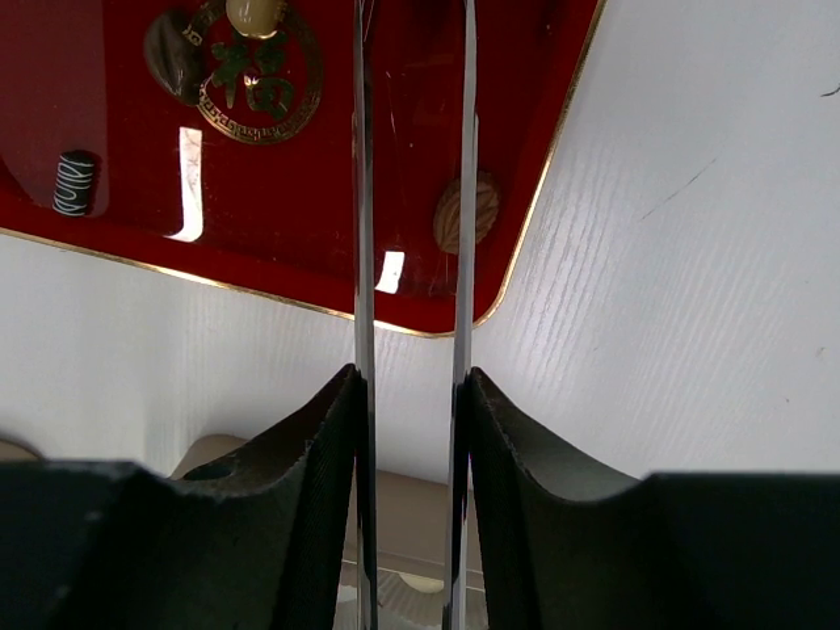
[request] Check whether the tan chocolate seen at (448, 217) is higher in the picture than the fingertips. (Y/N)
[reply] Y
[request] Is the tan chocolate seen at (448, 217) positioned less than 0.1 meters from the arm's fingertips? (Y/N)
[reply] Y
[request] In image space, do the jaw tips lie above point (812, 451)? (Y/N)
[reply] Y
